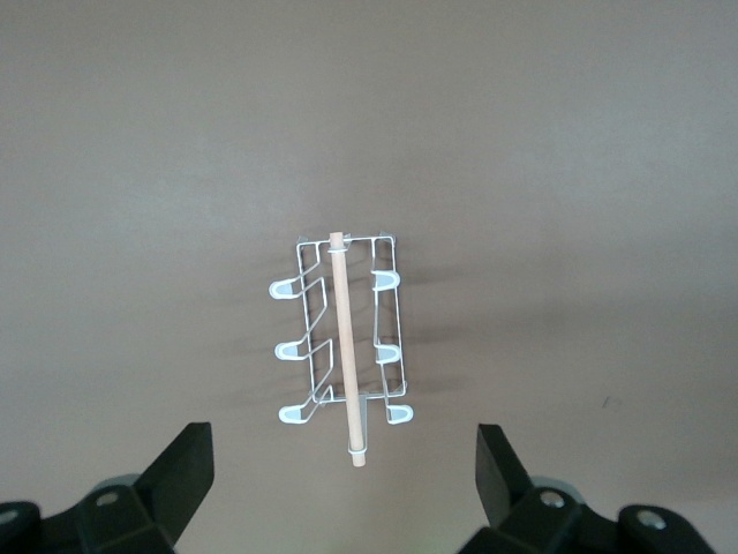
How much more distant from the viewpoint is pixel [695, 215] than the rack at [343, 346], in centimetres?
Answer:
15.8
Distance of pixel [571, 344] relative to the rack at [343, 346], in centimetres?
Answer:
36.6
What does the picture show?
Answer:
A white wire rack with looped prongs and a pale rod along its middle sits on a plain greyish surface, with black gripper fingers at the bottom corners.
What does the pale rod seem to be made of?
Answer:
Wood
